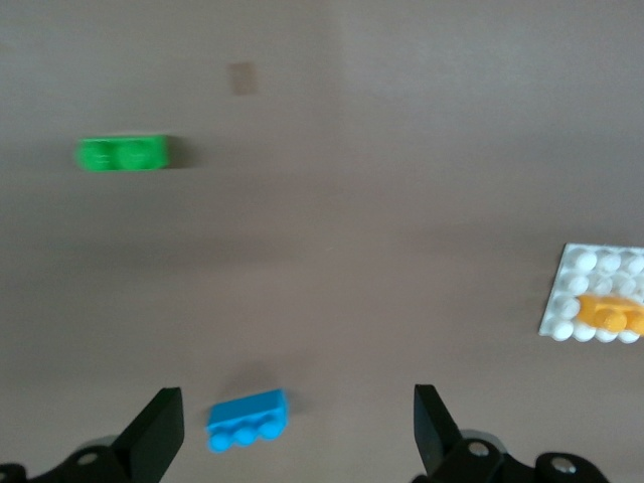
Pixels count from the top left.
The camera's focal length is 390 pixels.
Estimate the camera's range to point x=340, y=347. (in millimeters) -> 498
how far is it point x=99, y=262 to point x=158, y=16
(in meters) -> 0.263
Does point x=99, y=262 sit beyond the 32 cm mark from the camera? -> Yes
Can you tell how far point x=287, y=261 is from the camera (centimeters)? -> 45.2
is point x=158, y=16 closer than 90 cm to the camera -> Yes
